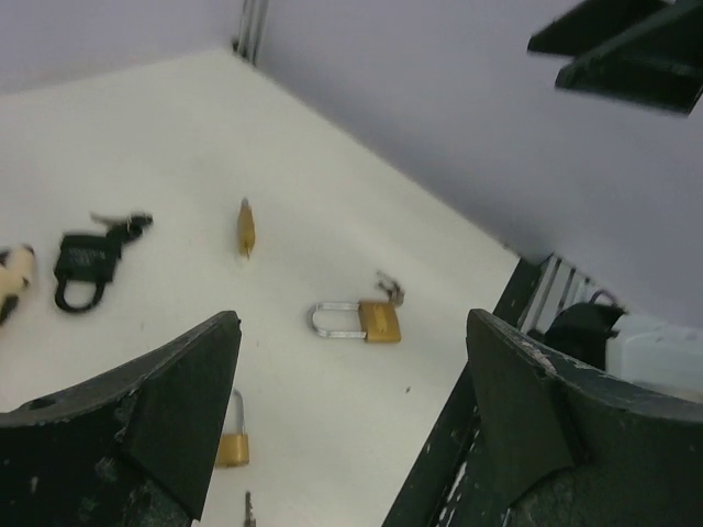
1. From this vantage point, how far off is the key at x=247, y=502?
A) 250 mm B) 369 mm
B
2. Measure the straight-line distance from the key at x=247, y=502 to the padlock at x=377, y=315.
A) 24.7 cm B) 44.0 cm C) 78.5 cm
A
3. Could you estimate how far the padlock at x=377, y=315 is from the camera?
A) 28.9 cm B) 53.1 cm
B
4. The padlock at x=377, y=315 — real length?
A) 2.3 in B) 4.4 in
B
